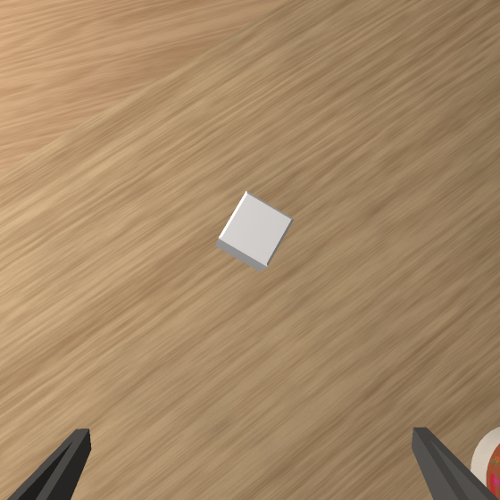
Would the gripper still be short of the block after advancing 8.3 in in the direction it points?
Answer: no
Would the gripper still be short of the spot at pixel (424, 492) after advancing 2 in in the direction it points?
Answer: yes
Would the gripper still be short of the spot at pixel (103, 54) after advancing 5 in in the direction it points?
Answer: yes
